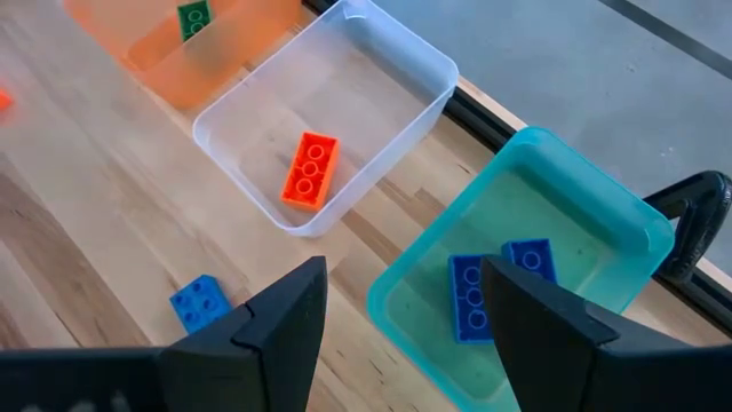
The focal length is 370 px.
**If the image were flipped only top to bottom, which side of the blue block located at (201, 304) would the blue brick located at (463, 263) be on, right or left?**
right

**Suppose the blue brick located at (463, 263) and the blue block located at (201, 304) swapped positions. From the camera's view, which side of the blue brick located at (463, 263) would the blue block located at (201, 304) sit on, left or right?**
right

